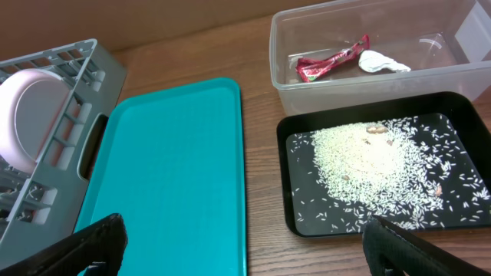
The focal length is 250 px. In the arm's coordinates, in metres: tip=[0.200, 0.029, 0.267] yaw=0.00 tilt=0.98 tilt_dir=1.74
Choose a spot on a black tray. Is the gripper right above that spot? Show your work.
Black tray: pixel (449, 103)
Spot straight below the gripper: (293, 267)
Error right in the picture ≈ 0.247 m
Error up in the picture ≈ 0.211 m
Picture right, in the arm's axes = (cos(yaw), sin(yaw)) = (cos(0.00), sin(0.00)) = (1.000, 0.000)
Picture up, in the arm's axes = (-sin(yaw), cos(yaw)) = (0.000, 1.000)
Move = error right × picture right + error up × picture up = 0.247 × (1.000, 0.000) + 0.211 × (0.000, 1.000) = (0.247, 0.211) m
New position = tip + move = (0.200, 0.029) + (0.247, 0.211) = (0.447, 0.240) m
Length of the move = √(0.247² + 0.211²) = 0.325 m
Lined up (within 0.02 m)? 0.325 ≥ 0.02, so no
